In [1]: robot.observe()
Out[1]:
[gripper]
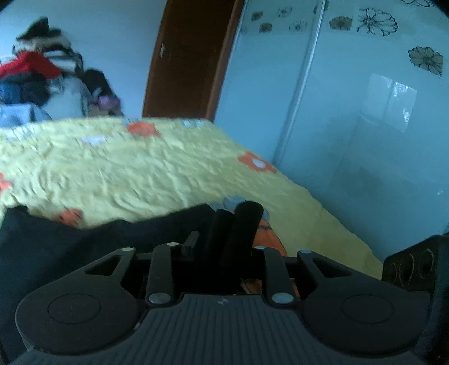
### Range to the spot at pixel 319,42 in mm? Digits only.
615

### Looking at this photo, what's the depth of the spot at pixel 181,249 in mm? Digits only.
100

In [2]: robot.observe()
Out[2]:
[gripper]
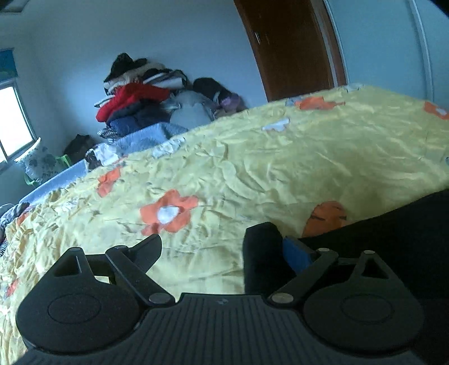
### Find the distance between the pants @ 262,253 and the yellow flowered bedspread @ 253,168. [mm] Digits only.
174

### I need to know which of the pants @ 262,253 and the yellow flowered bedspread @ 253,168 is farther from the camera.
yellow flowered bedspread

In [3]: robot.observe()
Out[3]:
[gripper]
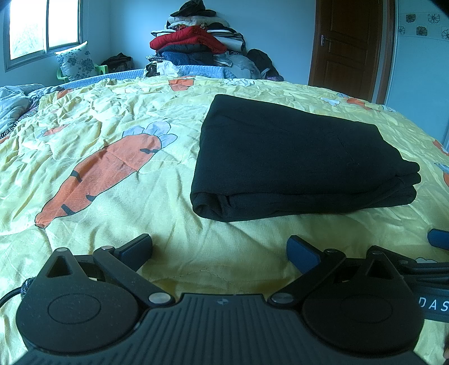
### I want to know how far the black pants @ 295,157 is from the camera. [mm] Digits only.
194

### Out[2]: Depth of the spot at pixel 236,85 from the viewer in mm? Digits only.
2026

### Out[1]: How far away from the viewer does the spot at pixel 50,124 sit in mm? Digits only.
435

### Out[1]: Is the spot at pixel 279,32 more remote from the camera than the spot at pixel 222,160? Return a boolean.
True

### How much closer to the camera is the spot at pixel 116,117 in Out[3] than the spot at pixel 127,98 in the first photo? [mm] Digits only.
1607

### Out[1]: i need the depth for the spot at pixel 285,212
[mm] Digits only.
341

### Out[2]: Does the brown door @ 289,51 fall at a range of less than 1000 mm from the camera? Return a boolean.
False

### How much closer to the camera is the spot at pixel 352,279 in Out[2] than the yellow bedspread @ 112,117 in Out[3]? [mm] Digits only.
272

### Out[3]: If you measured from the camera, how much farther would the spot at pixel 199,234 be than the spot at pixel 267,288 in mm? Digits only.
31

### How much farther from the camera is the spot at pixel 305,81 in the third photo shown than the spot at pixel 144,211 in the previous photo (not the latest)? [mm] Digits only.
1724

